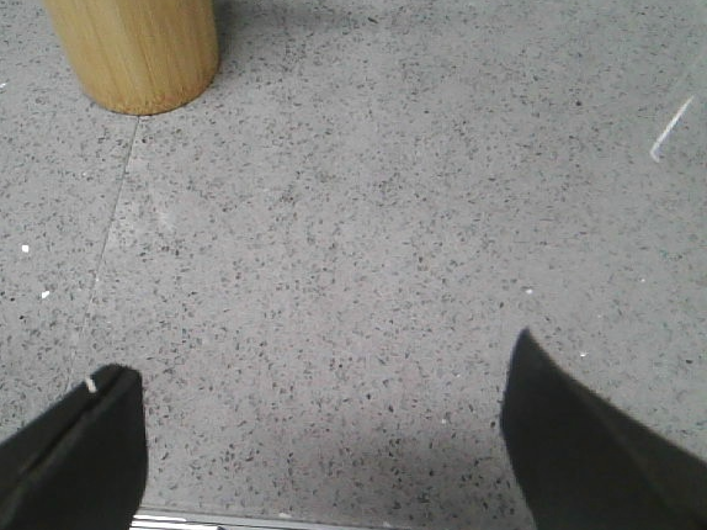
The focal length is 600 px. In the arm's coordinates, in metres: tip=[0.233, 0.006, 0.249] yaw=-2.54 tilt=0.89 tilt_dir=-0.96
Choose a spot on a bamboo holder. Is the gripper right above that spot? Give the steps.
Bamboo holder: pixel (128, 22)
Where the gripper would land: (330, 503)
Offset right in the picture: about -0.085 m
Offset up in the picture: about 0.193 m
Picture right, in the arm's axes = (cos(yaw), sin(yaw)) = (cos(-2.54), sin(-2.54)) = (-0.824, -0.566)
Picture up, in the arm's axes = (-sin(yaw), cos(yaw)) = (0.566, -0.824)
Move = offset right * picture right + offset up * picture up = -0.085 * (-0.824, -0.566) + 0.193 * (0.566, -0.824) = (0.179, -0.111) m
Goal = tip + move = (0.233, 0.006) + (0.179, -0.111) = (0.412, -0.105) m
Distance to move = sqrt(0.179^2 + (-0.111)^2) = 0.211 m
Lined up (within 0.02 m)? 0.211 >= 0.02, so no
